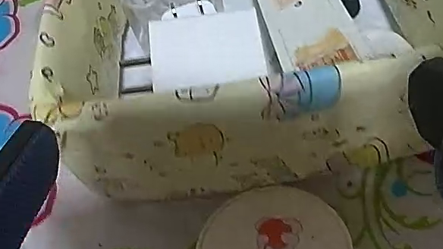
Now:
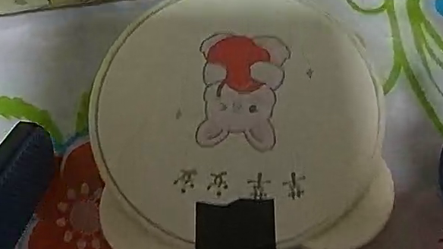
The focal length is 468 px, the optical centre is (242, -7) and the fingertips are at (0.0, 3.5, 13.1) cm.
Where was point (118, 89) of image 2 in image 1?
[210, 248]
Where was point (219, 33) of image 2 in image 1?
[264, 217]
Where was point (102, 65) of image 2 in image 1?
[200, 235]
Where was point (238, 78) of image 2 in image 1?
[274, 241]
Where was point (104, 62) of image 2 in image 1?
[201, 233]
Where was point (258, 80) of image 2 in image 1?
[285, 242]
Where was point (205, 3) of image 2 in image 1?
[254, 200]
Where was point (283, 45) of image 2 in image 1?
[298, 222]
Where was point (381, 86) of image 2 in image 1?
[353, 242]
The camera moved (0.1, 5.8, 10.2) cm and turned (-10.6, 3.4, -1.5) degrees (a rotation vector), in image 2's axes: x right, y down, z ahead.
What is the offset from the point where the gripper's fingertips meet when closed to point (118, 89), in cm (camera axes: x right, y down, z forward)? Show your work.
Match in image 1: (210, 248)
Lens distortion: large, but it mostly cancels out here
With the camera's turn undone = (210, 248) rotated by (10.6, -3.4, 1.5) degrees = (180, 145)
Disparity in x = 180 - 118 = 62 px
Pixels from centre = 180 - 242 = -62 px
Depth = (focal length × move right - pixels from centre × move ahead) / disparity = (468 × 0.1 - (-62) × 10.2) / 62 = (46.8 - (-632.4)) / 62 = 679.2 / 62 = 11.0 cm
Right of the camera ≈ -3.0 cm
Down from the camera ≈ 2.4 cm
From the fingertips = (right, down, depth) - fingertips = (-3.0, 2.4, 11.0) - (0.0, 3.5, 13.1) = (-3.0, -1.1, -2.1) cm
Would the fingertips close on that exact spot? maybe
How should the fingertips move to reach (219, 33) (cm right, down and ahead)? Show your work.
Match in image 1: (264, 217)
Lens distortion: too large to triangulate
Estimated depth ≈ 12.3 cm
Right of the camera = (x - centre x) × depth / focal length = (219 - 242) × 12.3 / 468 = -0.6 cm
Down from the camera = (y - centre y) × depth / focal length = (33 - (-7)) × 12.3 / 468 = 1.1 cm
From the fingertips = (right, down, depth) - fingertips = (-0.6, 1.1, 12.3) - (0.0, 3.5, 13.1) = (-0.6, -2.4, -0.8) cm
Would the fingertips close on that exact spot? no
